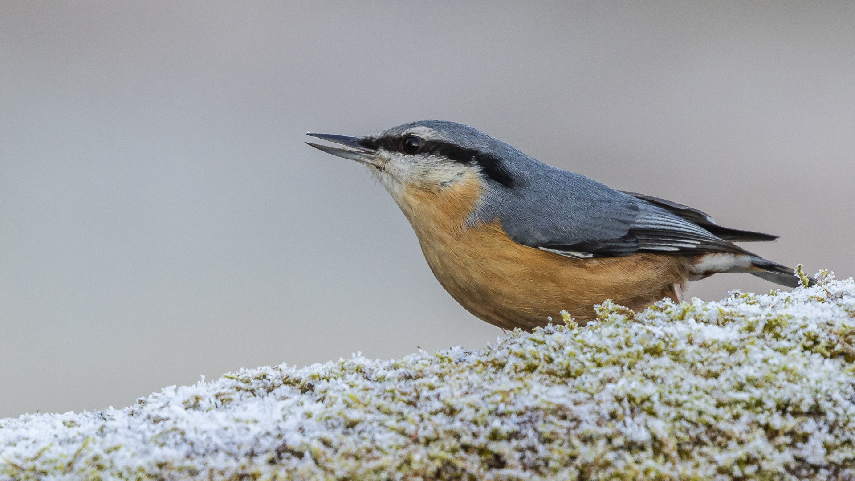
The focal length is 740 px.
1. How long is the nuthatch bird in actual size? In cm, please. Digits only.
13
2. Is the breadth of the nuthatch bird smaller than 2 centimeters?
nope
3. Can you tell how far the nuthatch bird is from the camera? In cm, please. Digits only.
18
